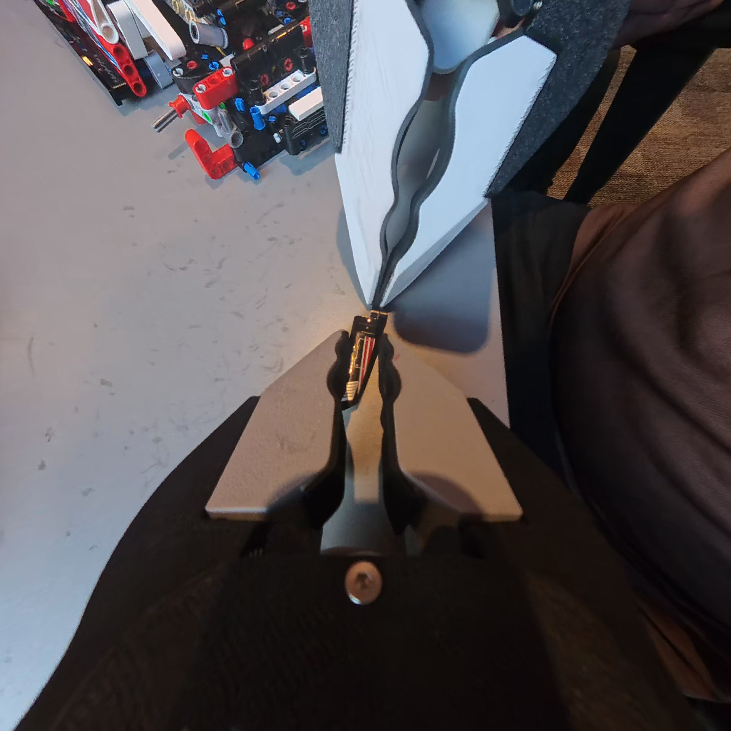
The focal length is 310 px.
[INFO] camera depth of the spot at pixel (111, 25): 0.155m.
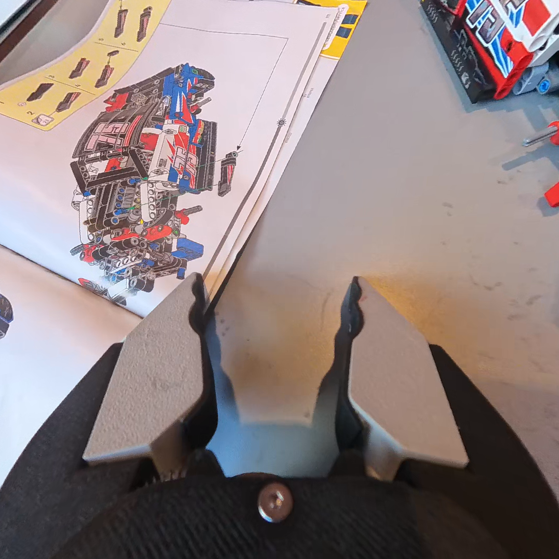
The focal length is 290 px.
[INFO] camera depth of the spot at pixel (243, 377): 0.144m.
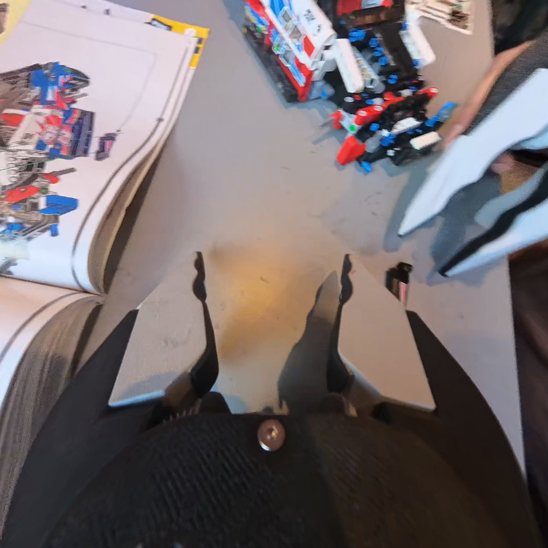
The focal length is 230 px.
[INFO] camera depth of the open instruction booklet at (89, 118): 0.165m.
